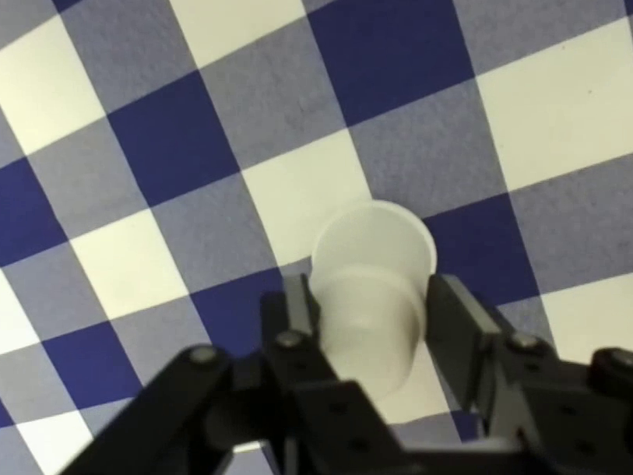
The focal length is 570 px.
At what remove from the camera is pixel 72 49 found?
21.5 cm

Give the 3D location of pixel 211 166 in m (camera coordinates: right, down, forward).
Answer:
(-0.041, -0.028, 0.222)

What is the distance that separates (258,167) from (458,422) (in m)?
0.13

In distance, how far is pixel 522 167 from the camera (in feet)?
0.66

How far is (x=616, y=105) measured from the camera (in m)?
0.19

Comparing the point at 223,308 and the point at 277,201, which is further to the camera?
the point at 223,308

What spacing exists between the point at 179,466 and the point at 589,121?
0.17m

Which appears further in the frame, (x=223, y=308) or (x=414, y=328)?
(x=223, y=308)

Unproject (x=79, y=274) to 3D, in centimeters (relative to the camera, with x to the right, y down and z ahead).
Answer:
(-10.8, 1.7, 25.1)

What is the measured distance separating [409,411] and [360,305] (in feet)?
0.36

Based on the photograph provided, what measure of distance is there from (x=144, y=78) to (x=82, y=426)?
0.594 feet

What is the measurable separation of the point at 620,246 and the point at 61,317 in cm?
23.4

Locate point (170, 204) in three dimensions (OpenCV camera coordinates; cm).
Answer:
(-6.0, -1.4, 23.1)

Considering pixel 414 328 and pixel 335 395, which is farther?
pixel 414 328

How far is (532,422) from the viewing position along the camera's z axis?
0.10m

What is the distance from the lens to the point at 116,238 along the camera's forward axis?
24.1 cm

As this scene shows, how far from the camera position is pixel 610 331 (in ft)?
0.71

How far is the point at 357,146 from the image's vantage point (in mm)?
210

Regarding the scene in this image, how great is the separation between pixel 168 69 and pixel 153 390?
0.14 metres

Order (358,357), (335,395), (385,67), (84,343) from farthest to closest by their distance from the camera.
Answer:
(84,343)
(385,67)
(358,357)
(335,395)

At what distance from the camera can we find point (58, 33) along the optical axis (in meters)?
0.21

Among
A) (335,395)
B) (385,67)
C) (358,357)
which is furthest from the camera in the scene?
(385,67)

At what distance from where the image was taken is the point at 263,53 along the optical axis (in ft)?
0.67
